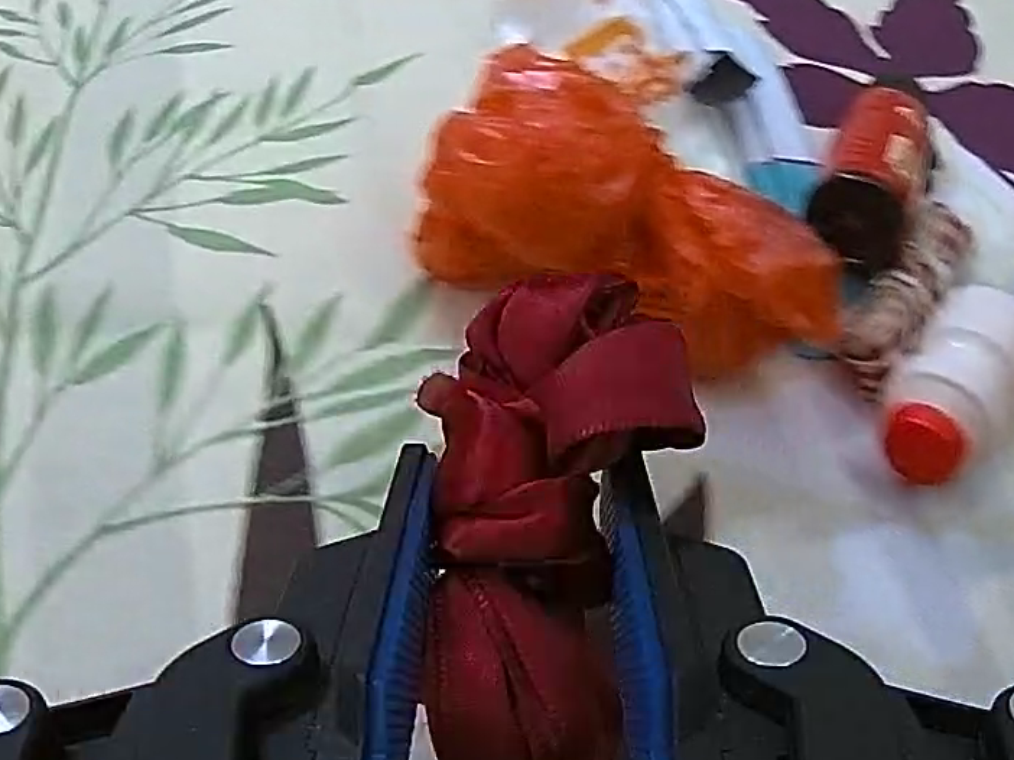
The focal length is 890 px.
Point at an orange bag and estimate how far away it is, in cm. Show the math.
Pixel: (549, 175)
Edges: (433, 144), (836, 294)
Apparent size = sqrt((836 - 433)^2 + (294 - 144)^2) = 430 px
Real size ≈ 7.6 cm
Distance = focal length * real size / apparent size = 890 * 7.6 / 430 = 15.7 cm
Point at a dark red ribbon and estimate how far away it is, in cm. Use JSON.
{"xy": [565, 383], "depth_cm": 10.9}
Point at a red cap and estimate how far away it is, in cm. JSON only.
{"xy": [926, 442], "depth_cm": 14.7}
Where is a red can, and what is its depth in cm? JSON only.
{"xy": [863, 207], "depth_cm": 17.1}
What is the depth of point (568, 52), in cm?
20.1
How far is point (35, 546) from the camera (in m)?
0.137
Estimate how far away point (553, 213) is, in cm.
15.1
